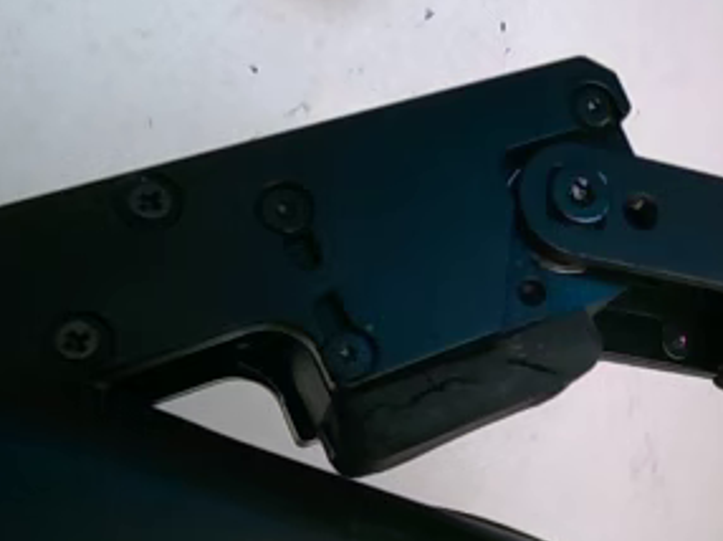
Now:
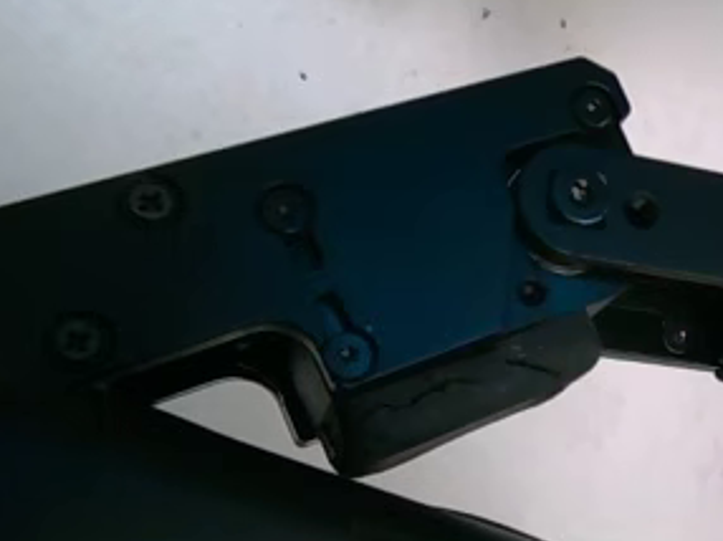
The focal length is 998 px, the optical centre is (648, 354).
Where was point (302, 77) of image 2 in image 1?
[253, 70]
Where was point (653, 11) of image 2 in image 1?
[589, 16]
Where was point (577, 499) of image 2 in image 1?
[514, 488]
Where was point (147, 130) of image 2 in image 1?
[103, 115]
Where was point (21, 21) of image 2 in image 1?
out of view
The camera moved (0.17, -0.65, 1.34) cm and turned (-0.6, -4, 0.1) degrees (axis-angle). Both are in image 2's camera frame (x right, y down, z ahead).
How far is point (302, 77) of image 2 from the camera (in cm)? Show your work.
Match in image 1: (253, 70)
Lens distortion: small
Without the rotation = (253, 70) rotated by (0.6, 4, -0.1) degrees = (330, 66)
Shift in x = 330 - 302 = 28 px
Pixels from centre = 330 - 648 = -318 px
Depth = (focal length * move right - pixels from centre * move ahead) / shift = (998 * 0.17 - (-318) * 1.34) / 28 = (169.66 - (-426.12)) / 28 = 595.78 / 28 = 21.3 cm
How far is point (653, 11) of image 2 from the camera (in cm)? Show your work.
Match in image 1: (589, 16)
Lens distortion: small
Without the rotation = (589, 16) rotated by (0.6, 4, -0.1) degrees = (658, 5)
Shift in y = 5 - 11 = -6 px, too small to triangulate
Estimated depth ≈ 32.0 cm
